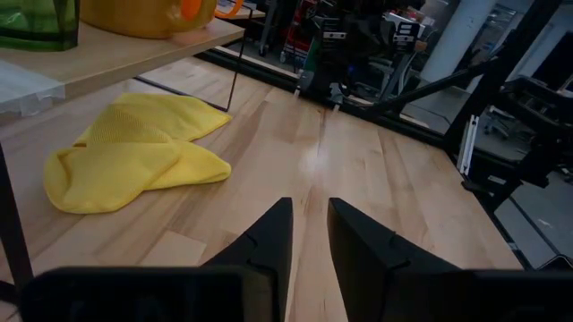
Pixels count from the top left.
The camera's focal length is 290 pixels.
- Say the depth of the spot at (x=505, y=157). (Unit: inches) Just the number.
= 32.1
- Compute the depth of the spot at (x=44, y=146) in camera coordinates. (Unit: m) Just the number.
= 0.321
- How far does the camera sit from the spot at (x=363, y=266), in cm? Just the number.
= 7.3
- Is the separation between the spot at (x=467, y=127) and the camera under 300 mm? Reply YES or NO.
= NO
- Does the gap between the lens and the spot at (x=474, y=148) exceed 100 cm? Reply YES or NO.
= NO
